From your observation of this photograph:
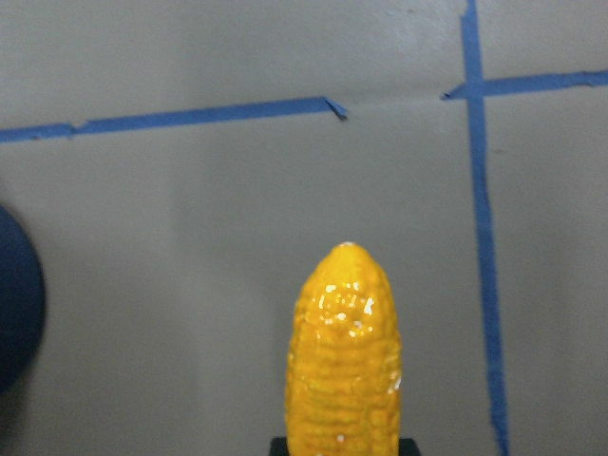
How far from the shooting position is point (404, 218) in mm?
271

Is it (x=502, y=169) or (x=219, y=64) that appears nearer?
(x=502, y=169)

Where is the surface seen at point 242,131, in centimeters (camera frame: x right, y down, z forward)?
(-4.1, -6.3, 29.0)

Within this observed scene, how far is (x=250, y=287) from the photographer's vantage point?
286 millimetres

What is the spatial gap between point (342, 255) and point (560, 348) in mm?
186

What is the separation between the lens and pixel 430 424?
26.4 cm

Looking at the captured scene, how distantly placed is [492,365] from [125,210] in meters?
0.256

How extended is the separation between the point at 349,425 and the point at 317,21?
0.810ft

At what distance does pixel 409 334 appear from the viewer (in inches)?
10.54

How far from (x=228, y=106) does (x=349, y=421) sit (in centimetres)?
22.4

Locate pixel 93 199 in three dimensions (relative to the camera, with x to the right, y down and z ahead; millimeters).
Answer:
(-148, -19, 307)

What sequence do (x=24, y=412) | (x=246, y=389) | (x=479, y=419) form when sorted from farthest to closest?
(x=24, y=412) > (x=246, y=389) > (x=479, y=419)

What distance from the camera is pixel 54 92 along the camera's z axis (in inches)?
12.38

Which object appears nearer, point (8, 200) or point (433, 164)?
point (433, 164)

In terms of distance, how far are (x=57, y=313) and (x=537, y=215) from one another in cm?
32.3

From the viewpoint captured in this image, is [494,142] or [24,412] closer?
[494,142]

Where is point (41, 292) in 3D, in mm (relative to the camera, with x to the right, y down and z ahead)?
(-183, 46, 305)

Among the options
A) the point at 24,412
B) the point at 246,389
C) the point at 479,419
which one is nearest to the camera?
the point at 479,419

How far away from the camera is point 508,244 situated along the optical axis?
260mm

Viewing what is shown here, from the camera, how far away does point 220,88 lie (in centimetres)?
29.3

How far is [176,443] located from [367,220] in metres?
0.193

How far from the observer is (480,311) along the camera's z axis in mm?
261

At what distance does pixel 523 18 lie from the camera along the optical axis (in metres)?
0.262
